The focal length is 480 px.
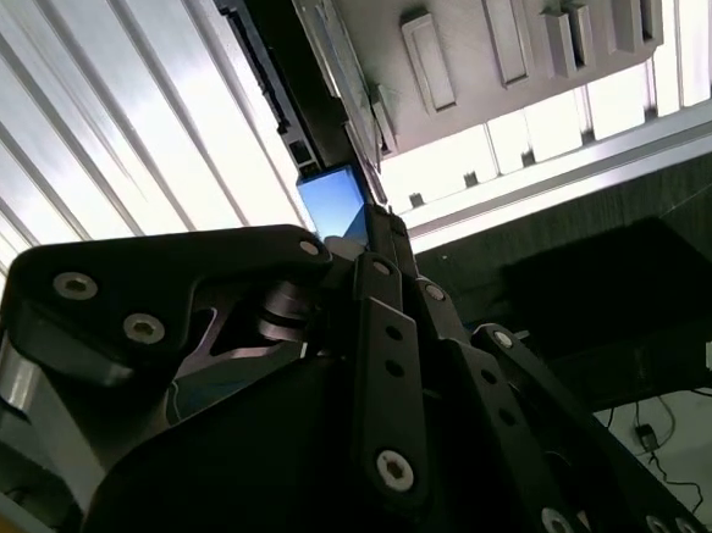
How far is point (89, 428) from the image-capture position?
0.07 metres

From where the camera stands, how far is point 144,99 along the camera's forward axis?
0.997 feet

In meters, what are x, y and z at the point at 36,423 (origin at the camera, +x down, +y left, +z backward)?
(0.025, 0.051, -0.074)

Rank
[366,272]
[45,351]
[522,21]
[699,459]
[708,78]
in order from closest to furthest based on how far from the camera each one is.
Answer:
[45,351] → [366,272] → [522,21] → [708,78] → [699,459]

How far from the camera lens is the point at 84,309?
7.2 centimetres

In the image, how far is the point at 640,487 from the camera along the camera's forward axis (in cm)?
8.8

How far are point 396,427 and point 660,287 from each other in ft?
3.96

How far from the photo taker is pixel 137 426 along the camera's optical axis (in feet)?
0.23

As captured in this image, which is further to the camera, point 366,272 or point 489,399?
point 366,272

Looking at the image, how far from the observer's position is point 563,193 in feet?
1.12

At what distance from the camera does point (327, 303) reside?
0.11 metres

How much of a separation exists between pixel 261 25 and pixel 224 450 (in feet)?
0.41

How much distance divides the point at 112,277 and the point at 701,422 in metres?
1.81

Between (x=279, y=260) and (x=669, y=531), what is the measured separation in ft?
0.28

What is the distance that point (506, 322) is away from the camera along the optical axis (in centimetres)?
144.3

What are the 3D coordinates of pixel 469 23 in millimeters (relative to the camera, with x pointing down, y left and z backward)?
(-138, -64, -274)

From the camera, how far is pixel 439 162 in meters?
0.33

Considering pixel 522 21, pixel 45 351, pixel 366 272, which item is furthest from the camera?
pixel 522 21

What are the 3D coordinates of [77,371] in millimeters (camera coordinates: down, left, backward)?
(16, 41, -70)

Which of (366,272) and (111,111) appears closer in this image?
(366,272)

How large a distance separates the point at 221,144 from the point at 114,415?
0.909 feet

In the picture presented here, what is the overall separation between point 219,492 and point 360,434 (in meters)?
0.02

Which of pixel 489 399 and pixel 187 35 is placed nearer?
pixel 489 399
